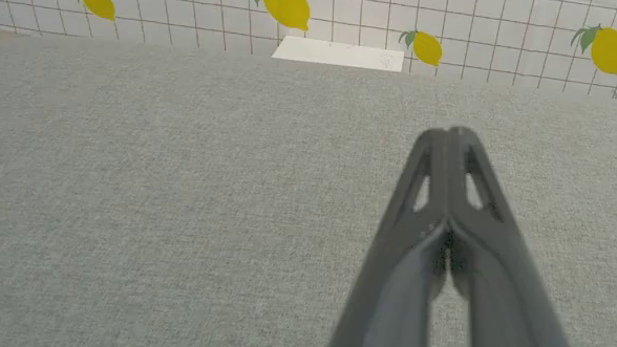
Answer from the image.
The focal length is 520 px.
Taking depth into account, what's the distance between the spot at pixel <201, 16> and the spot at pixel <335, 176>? Around 76.3 cm.
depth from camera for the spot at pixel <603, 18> Its depth is about 78.8 cm.
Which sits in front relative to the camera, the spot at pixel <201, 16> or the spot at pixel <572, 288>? The spot at pixel <572, 288> sits closer.
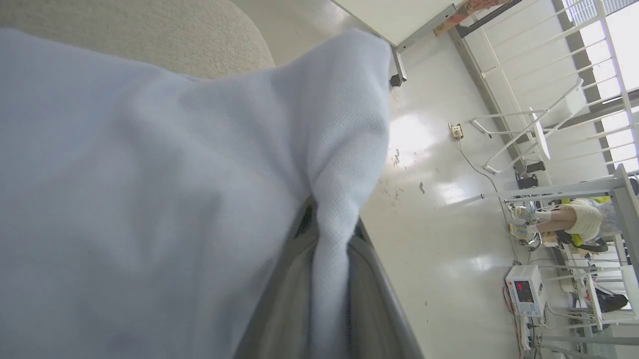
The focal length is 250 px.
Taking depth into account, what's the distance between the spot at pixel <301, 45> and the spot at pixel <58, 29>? Around 88.6 cm.
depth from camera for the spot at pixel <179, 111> Its depth is about 11.8 cm.
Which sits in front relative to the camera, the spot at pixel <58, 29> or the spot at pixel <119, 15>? The spot at pixel <58, 29> sits closer.
